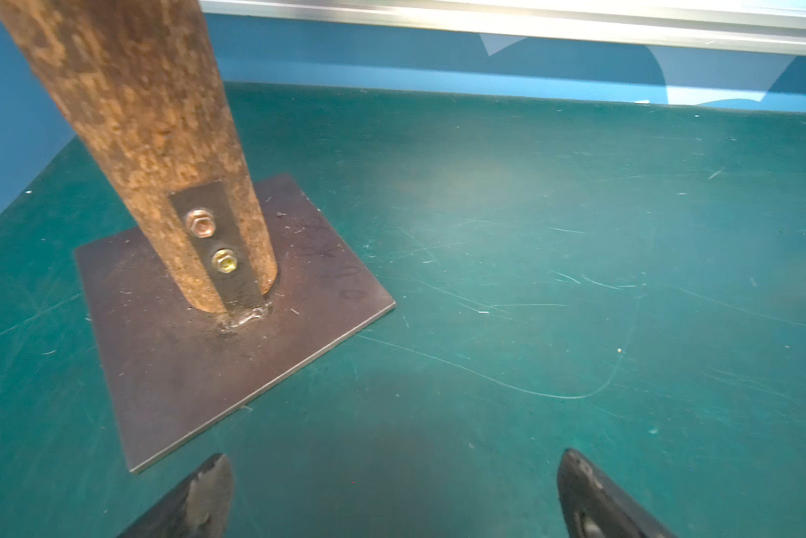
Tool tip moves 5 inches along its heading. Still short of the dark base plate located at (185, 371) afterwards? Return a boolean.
false
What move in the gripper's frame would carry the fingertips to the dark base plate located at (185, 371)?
4.0 inches left, 0.9 inches down, 2.3 inches forward
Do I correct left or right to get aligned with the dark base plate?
left
